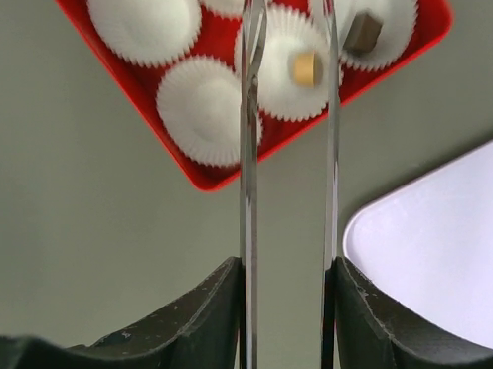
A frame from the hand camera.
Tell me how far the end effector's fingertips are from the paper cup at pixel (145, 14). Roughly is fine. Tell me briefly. About 9 inches straight-line.
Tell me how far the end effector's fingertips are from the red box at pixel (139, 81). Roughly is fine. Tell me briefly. About 8 inches straight-line.
